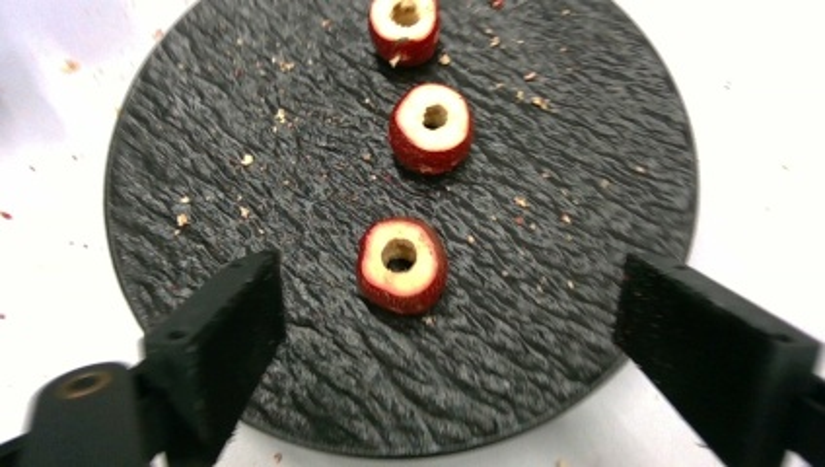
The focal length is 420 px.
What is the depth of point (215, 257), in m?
0.15
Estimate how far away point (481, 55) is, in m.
0.17
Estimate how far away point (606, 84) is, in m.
0.16
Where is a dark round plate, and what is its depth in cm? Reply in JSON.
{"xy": [265, 84], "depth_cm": 17.4}
